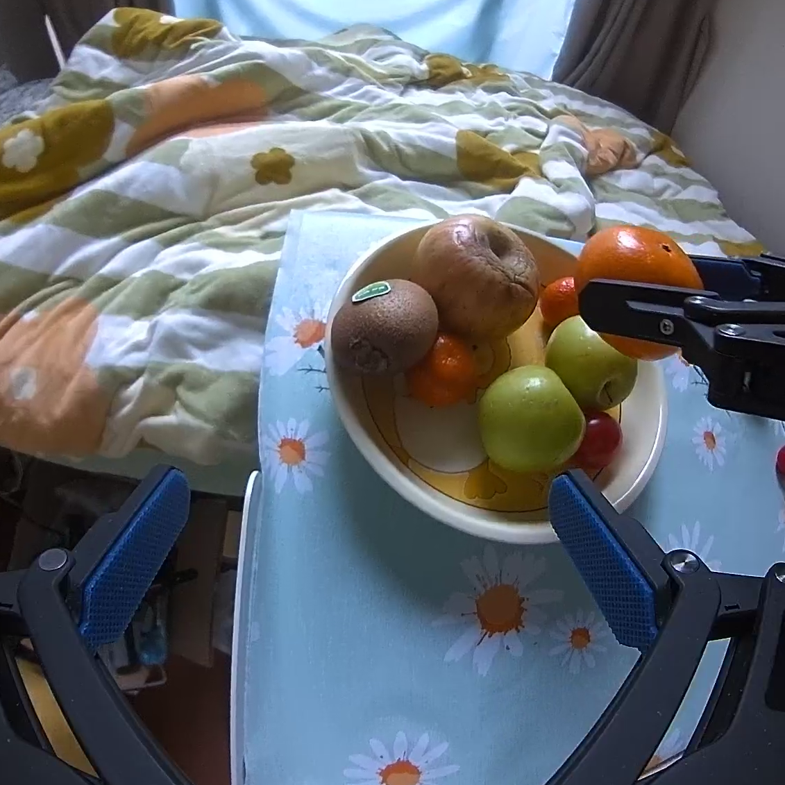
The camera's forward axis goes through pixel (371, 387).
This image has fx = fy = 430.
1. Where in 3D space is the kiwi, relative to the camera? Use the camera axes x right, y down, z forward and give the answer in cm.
(0.5, -0.7, 17.9)
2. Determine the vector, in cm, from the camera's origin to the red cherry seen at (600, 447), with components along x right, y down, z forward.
(11.7, 5.1, 19.2)
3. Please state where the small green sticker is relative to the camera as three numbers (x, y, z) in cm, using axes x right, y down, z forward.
(0.4, -2.8, 19.6)
